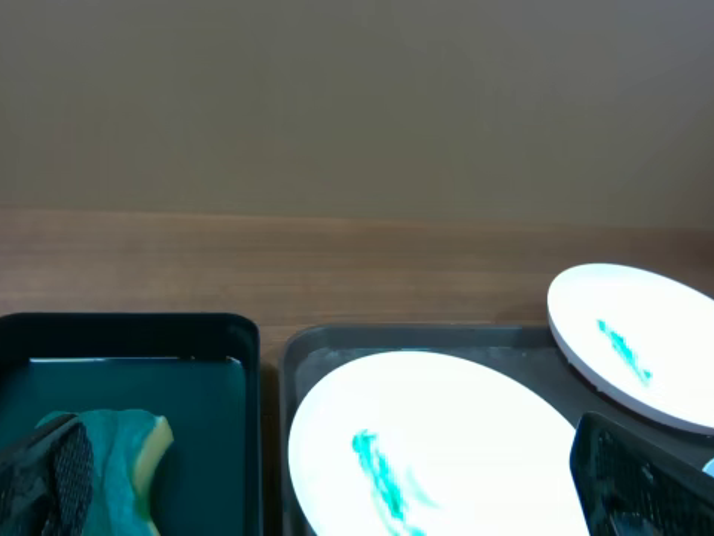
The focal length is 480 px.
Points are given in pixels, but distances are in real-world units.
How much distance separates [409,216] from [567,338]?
300mm

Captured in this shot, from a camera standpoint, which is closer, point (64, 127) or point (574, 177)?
point (64, 127)

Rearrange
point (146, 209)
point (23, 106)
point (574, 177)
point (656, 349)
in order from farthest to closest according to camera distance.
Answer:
point (574, 177)
point (146, 209)
point (23, 106)
point (656, 349)

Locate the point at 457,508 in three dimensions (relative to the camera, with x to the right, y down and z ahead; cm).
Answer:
(5.7, 13.7, 27.6)

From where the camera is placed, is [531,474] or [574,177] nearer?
[531,474]

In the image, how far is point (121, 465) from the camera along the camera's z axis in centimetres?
23.6

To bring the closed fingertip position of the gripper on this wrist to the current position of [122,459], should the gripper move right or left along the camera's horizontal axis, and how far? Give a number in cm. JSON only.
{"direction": "left", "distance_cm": 11.4}

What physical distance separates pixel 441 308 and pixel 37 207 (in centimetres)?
47.3

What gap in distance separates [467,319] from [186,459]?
0.279 metres

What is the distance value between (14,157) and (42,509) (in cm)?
56.6

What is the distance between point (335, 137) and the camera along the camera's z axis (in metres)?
0.572

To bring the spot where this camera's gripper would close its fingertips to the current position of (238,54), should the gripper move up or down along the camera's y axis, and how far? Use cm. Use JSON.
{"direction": "up", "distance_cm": 26.1}

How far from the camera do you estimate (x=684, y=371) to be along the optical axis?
0.406 metres

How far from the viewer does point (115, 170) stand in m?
0.541

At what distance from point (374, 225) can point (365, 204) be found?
3.0 cm

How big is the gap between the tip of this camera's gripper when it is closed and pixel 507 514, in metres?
0.230

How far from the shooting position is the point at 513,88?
584 millimetres

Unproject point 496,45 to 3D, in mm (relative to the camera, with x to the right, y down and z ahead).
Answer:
(157, -253, 555)

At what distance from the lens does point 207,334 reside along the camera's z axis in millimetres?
345

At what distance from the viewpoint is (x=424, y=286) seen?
50.1cm

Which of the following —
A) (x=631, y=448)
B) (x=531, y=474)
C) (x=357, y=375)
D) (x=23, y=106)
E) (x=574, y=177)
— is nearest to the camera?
(x=631, y=448)

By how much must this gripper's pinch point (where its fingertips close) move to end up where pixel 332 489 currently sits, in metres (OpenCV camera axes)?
(-0.009, 0.092, 0.178)

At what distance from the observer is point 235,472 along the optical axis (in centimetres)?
27.7

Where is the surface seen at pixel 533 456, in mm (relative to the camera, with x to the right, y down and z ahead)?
(112, 120, 312)

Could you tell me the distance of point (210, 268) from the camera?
47.8 cm

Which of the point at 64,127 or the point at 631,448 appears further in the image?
the point at 64,127

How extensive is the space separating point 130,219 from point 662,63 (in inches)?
26.36
